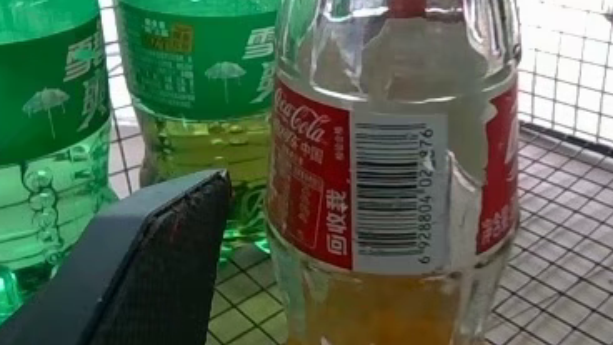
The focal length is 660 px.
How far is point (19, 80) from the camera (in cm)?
15.6
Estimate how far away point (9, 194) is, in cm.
16.5
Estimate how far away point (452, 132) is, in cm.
12.0
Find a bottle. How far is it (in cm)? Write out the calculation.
Location: (392, 190)
Edges: (274, 126), (517, 129)
Apparent size = sqrt((517 - 274)^2 + (129 - 126)^2) = 243 px
Physical size: about 4.8 cm
Depth = focal length * physical size / apparent size = 660 * 4.8 / 243 = 13.0 cm
